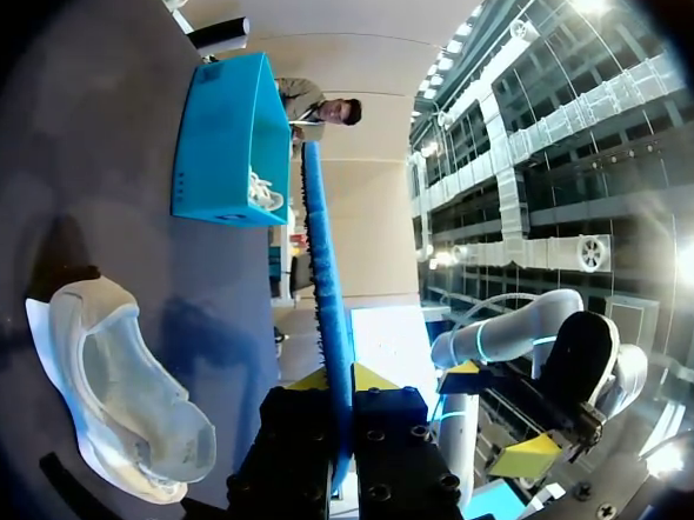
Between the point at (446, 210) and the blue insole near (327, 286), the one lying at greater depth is the point at (446, 210).
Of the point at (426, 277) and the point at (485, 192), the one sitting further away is the point at (426, 277).
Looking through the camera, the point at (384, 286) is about 2.44 m away.
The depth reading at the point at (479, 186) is 5.06 m.
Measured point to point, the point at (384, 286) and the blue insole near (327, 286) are 2.40 m apart.
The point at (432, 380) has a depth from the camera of 1.69 m.
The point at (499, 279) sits 5.05 m from the camera.
